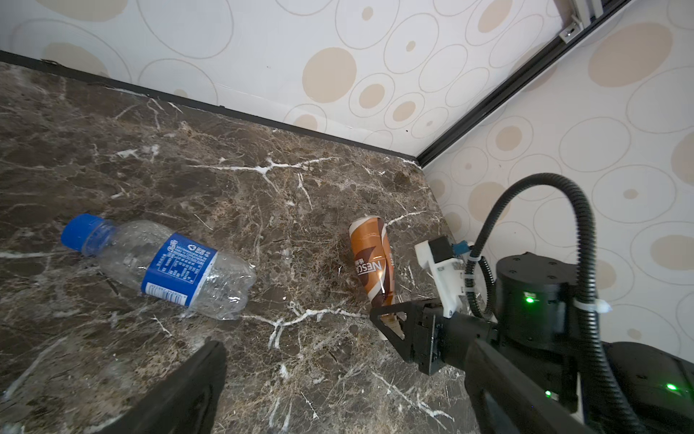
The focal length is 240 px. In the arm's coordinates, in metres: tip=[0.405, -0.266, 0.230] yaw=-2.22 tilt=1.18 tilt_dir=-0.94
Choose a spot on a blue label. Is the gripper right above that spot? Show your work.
Blue label: at (184, 259)
Where the gripper would land: (214, 387)
Error right in the picture: about -0.062 m
Error up in the picture: about 0.087 m
Picture right, in the arm's axes = (cos(yaw), sin(yaw)) = (cos(-2.22), sin(-2.22)) = (-0.605, -0.797)
Picture up, in the arm's axes = (-sin(yaw), cos(yaw)) = (0.797, -0.605)
Move = error right * picture right + error up * picture up = -0.062 * (-0.605, -0.797) + 0.087 * (0.797, -0.605) = (0.107, -0.003) m
New position = tip + move = (0.405, -0.266) + (0.107, -0.003) = (0.512, -0.269) m
Distance to move = sqrt(0.107^2 + (-0.003)^2) = 0.107 m
Lined up (within 0.02 m)? 0.107 >= 0.02, so no
